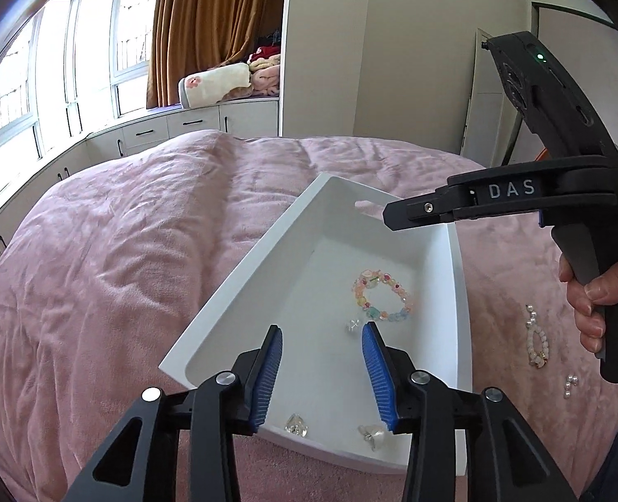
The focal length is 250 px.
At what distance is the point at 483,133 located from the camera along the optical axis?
1376mm

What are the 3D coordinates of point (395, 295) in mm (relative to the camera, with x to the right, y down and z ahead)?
(110, 56, 308)

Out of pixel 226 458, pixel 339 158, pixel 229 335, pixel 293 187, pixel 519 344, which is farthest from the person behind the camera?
pixel 339 158

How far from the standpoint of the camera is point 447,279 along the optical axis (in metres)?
0.219

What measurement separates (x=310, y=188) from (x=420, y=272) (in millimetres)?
193

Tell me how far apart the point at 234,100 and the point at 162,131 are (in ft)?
1.668

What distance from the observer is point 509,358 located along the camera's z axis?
0.774 feet

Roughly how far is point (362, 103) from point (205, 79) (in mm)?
938

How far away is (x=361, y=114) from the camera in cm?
126.5

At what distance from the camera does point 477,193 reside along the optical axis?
91 millimetres

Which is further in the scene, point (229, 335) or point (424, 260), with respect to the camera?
point (424, 260)

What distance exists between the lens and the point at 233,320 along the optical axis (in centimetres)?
16.1

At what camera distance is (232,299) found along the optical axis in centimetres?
15.5

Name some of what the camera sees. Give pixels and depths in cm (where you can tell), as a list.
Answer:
- bed (110, 250): 28.2 cm
- pearl bracelet (536, 338)
- pastel bead bracelet (381, 290)
- white tray (251, 296): 18.2 cm

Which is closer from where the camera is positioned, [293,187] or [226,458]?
[226,458]

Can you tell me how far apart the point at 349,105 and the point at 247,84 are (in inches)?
25.02

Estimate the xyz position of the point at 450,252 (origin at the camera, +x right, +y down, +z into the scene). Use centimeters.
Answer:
(14.7, -0.1, 23.5)

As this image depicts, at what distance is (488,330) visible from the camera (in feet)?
0.882
